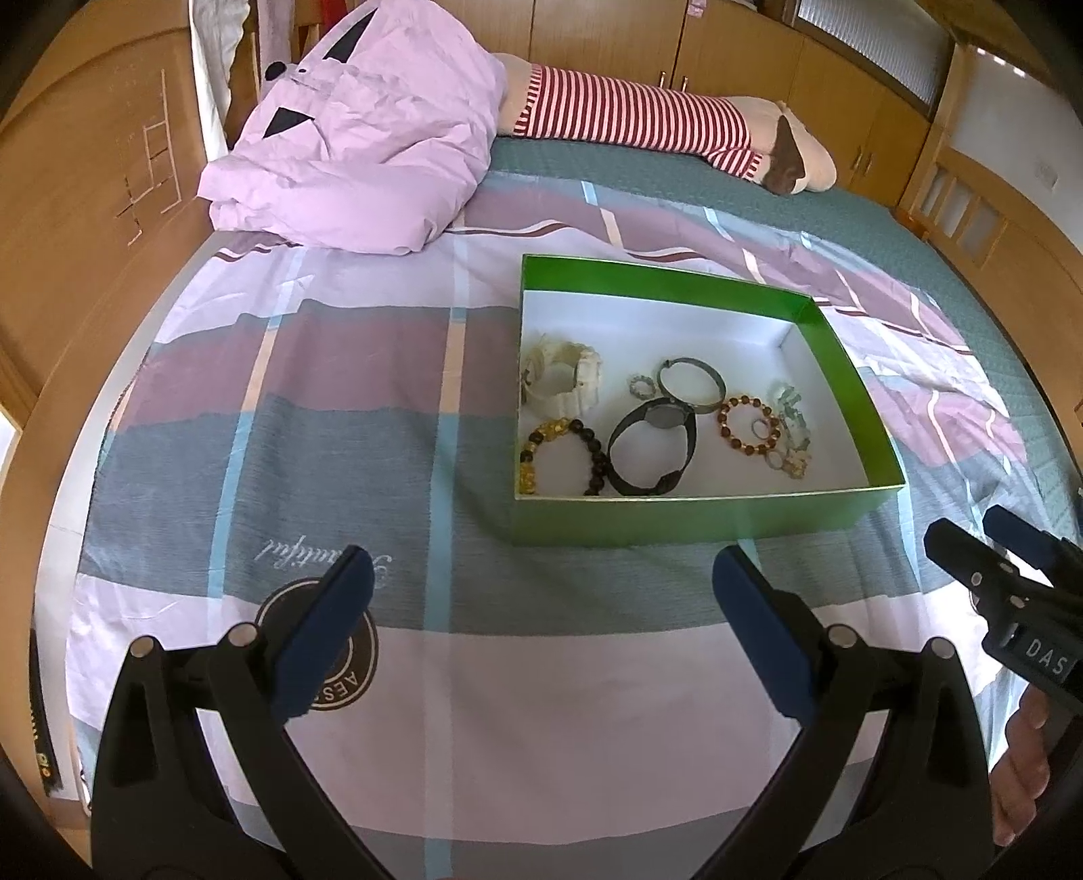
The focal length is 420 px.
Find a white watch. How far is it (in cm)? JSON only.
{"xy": [569, 405], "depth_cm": 28.5}
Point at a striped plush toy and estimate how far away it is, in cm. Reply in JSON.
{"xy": [750, 139], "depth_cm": 67.9}
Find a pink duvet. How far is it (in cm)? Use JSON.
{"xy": [389, 157], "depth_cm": 41.3}
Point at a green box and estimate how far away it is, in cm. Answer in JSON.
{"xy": [622, 310], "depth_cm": 34.4}
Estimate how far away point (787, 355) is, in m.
0.363
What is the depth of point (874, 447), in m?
0.246
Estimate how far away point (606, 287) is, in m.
0.326
